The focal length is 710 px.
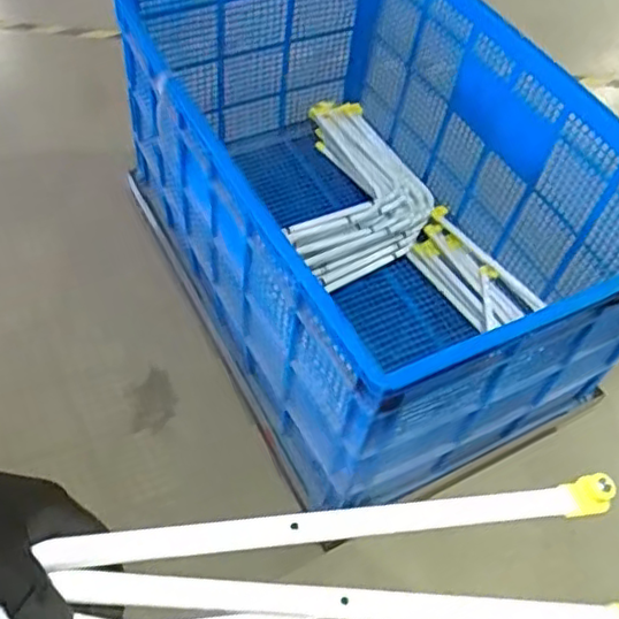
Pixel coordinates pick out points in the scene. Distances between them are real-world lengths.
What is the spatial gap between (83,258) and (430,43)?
1.092 meters

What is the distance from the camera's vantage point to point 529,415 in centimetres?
146.7

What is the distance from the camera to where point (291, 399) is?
1311 millimetres

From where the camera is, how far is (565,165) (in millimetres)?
1423

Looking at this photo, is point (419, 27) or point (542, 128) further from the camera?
point (419, 27)

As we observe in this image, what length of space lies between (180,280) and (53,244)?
1.457 feet

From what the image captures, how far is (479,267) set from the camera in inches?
66.60

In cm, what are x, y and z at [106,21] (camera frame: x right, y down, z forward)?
(-69.2, -98.3, 237.3)

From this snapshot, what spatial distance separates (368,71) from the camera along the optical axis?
1.880 metres

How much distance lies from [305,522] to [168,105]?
3.270 ft

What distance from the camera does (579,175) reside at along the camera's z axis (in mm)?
1398

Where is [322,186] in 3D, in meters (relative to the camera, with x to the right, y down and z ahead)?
(0.034, -0.320, 1.843)

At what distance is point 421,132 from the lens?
1825 mm

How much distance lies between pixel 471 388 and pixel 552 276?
55.4 cm

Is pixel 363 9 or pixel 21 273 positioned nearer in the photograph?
pixel 363 9

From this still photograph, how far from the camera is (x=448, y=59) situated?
64.62 inches

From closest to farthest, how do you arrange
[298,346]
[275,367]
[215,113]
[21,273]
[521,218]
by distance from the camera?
[298,346] → [275,367] → [521,218] → [215,113] → [21,273]

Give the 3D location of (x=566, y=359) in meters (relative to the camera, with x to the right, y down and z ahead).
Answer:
(0.438, 0.085, 1.225)

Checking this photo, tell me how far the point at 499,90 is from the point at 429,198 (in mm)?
336

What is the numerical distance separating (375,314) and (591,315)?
65.3 cm

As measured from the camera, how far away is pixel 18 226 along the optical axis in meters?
2.013

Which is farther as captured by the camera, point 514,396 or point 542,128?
point 542,128

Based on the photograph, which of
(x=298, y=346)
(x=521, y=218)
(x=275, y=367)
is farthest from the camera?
(x=521, y=218)
